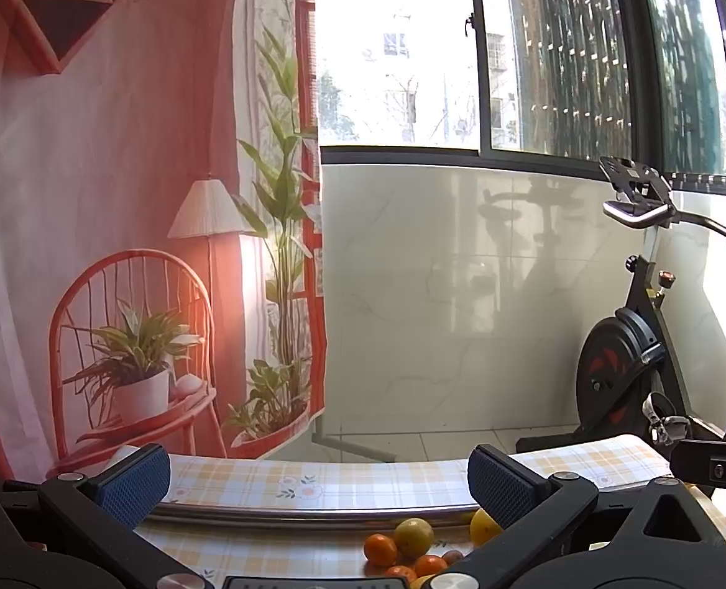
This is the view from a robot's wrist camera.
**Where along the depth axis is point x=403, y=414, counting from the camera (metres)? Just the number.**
1.68

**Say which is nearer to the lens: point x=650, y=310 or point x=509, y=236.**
point x=650, y=310

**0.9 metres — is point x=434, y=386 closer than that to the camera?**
No

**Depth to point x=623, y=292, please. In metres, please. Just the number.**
1.66

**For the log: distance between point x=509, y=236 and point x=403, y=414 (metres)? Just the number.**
0.75

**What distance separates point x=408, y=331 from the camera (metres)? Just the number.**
1.63

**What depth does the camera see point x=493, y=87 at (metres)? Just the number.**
1.63

